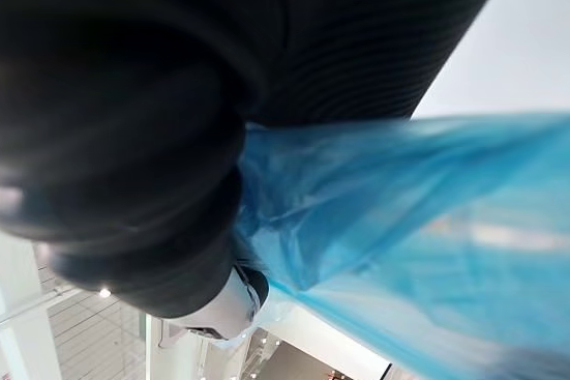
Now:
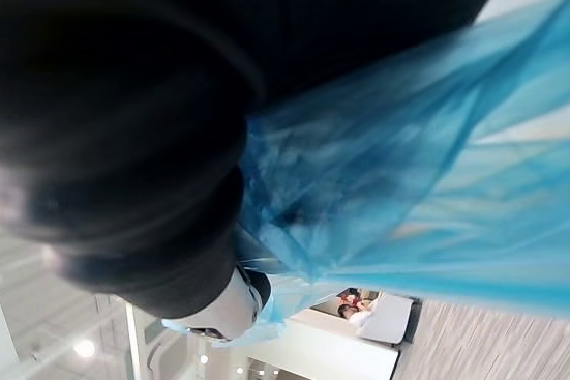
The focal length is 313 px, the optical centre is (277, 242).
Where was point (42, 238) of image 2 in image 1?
on the gripper
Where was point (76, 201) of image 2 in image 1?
on the gripper
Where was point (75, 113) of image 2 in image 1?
on the gripper
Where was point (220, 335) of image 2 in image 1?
on the gripper
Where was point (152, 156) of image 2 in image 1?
on the gripper
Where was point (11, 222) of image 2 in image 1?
on the gripper
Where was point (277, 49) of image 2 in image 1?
on the gripper
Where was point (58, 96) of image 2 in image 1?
on the gripper
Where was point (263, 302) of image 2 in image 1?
on the gripper
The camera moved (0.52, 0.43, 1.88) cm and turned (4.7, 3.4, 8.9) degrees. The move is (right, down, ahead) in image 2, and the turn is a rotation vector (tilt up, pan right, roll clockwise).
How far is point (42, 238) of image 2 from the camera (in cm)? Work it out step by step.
In image 1: it moves with the camera, so can't triangulate
Depth ≈ 5.6 cm
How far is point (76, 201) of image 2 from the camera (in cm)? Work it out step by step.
In image 1: it moves with the camera, so can't triangulate
Depth ≈ 5.1 cm
